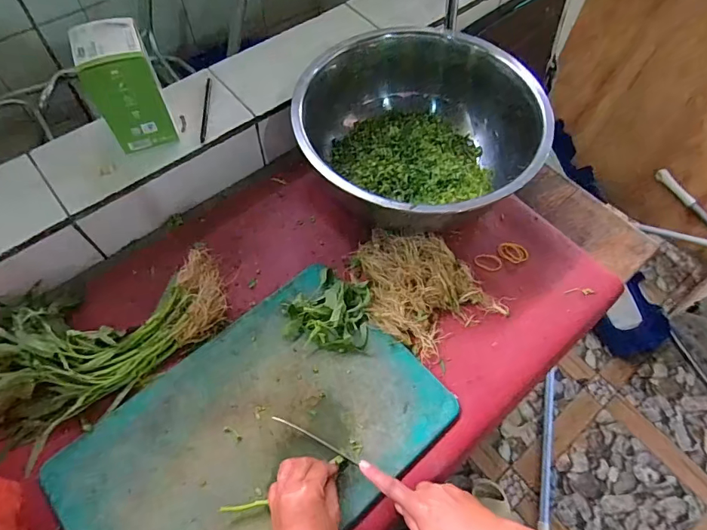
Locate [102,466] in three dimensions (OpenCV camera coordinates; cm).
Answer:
(-30.4, 24.3, 53.6)

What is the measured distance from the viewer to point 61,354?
1.845 feet

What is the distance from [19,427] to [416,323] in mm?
522

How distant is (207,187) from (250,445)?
1.394 feet

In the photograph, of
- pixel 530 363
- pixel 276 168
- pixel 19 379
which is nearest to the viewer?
pixel 19 379

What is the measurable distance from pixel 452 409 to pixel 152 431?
38.3cm

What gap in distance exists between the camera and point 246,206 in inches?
29.51

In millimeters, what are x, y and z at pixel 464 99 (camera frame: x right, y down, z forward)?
(182, -271, 732)

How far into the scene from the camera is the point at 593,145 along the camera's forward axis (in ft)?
5.472

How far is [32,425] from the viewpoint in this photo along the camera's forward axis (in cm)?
55.4

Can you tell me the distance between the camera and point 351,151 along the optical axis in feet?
2.546

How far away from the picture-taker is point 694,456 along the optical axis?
124.8 cm

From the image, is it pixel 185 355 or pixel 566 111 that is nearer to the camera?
pixel 185 355

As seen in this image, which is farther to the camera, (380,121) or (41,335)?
(380,121)

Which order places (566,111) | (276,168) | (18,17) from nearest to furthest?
(276,168), (18,17), (566,111)

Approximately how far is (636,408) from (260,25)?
6.000 feet

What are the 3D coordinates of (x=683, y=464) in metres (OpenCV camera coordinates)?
(0.919, 0.554, 1.234)

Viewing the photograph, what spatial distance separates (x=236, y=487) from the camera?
0.529 meters

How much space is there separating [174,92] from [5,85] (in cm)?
102.3

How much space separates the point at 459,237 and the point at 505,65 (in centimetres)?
26.9

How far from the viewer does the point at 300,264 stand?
2.280ft

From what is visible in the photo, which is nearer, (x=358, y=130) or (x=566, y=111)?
(x=358, y=130)

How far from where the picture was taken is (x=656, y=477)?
1210 mm
